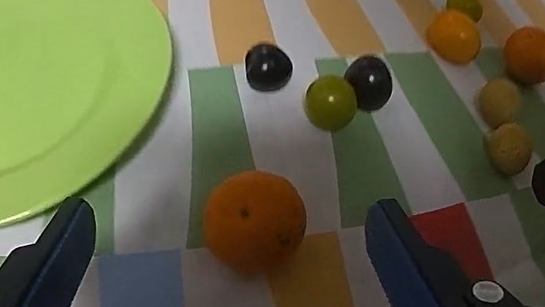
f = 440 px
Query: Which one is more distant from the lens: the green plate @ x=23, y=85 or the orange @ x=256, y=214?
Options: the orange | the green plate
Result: the green plate
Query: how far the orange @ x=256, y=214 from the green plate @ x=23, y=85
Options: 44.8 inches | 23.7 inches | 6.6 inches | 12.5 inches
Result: 6.6 inches
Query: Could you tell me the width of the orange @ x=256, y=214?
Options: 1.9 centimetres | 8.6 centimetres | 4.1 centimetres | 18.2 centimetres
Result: 4.1 centimetres
